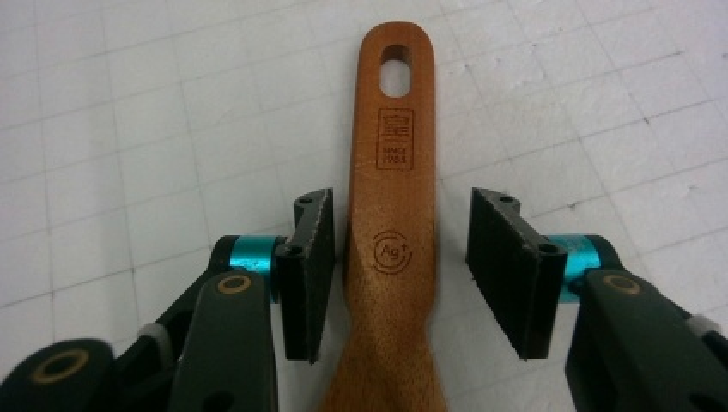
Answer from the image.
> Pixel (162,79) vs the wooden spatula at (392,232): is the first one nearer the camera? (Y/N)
N.
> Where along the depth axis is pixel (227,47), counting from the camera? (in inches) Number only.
5
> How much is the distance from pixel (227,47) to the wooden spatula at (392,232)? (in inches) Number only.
3
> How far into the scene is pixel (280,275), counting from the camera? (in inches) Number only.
3
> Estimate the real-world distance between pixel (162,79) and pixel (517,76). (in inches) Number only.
5
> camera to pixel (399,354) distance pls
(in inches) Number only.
4
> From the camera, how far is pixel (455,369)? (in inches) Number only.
4
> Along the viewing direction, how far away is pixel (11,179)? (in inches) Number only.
5
